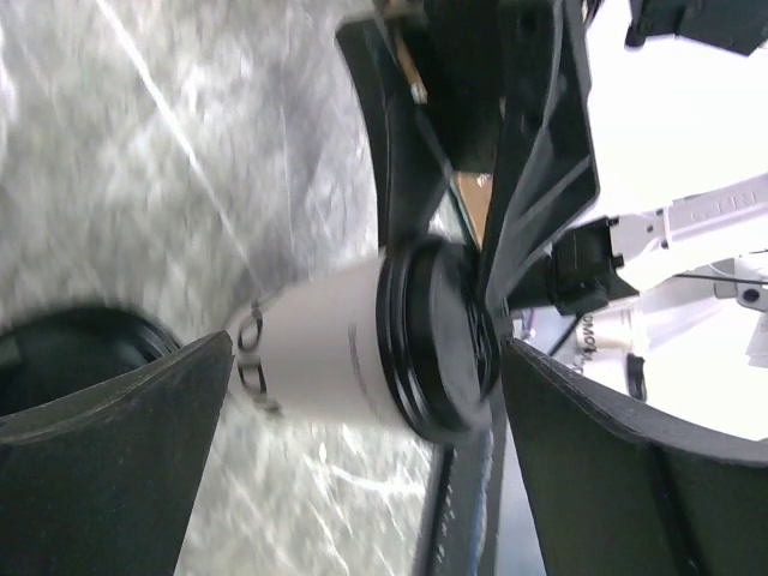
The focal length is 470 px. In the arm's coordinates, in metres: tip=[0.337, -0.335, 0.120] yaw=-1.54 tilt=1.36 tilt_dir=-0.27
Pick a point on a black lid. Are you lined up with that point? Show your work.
Black lid: at (438, 345)
Where the gripper would land if lowered vertically: (172, 372)
Gap right in the picture ≈ 0.025 m
Gap up in the picture ≈ 0.003 m
Picture right, in the arm's axes = (cos(yaw), sin(yaw)) = (cos(-1.54), sin(-1.54)) = (0.031, -1.000)
Picture up, in the arm's axes = (-sin(yaw), cos(yaw)) = (1.000, 0.031)
Move = gap right · picture right + gap up · picture up = 0.025 · (0.031, -1.000) + 0.003 · (1.000, 0.031) = (0.004, -0.025) m
Goal = tip + move = (0.337, -0.335) + (0.004, -0.025) = (0.341, -0.360) m
Distance to move = √(0.004² + (-0.025)²) = 0.025 m
Lined up (within 0.02 m)? 0.025 ≥ 0.02, so no
